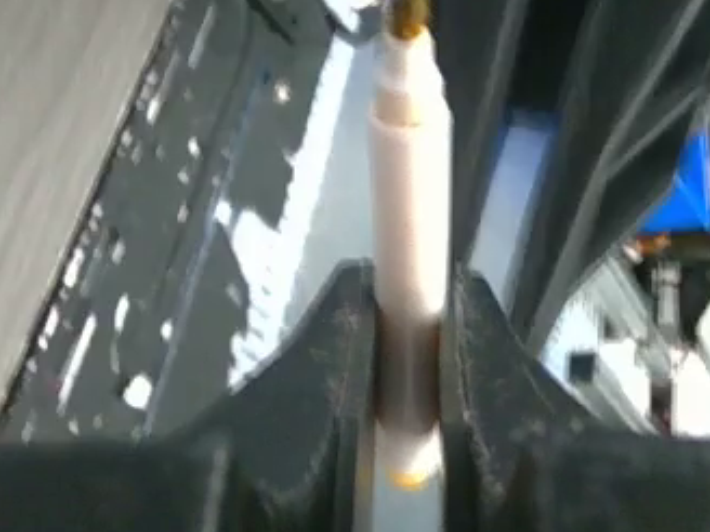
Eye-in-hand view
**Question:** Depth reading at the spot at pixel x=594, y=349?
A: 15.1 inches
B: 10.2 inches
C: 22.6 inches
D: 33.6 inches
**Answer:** D

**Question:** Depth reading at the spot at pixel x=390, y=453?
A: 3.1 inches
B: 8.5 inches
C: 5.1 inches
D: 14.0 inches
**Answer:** C

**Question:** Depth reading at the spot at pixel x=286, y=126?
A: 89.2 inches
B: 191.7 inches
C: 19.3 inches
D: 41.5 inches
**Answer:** C

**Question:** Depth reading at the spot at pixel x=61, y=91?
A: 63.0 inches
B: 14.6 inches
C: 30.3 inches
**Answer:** B

